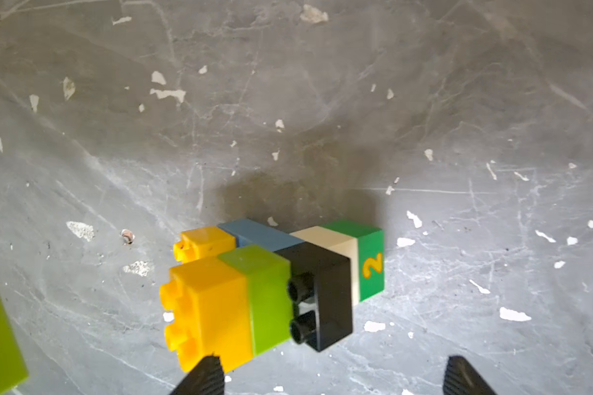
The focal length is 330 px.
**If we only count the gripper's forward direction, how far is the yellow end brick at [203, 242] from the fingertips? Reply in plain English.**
2.8 inches or so.

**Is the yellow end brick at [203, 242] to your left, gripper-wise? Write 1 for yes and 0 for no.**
1

